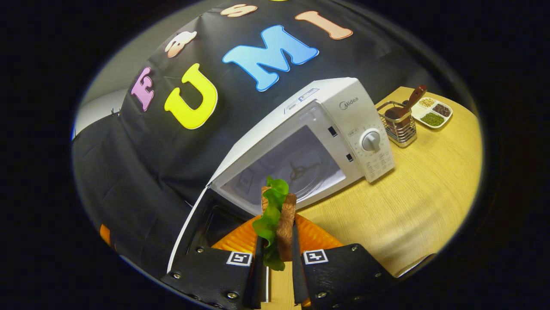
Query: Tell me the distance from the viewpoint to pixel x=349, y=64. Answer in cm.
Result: 40.3 cm
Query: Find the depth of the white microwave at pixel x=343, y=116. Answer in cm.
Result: 18.2 cm
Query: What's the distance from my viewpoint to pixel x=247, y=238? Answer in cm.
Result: 8.8 cm
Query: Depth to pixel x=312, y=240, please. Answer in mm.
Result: 83 mm
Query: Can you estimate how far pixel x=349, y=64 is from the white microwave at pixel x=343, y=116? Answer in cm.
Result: 49.4 cm
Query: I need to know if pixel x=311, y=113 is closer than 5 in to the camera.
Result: no
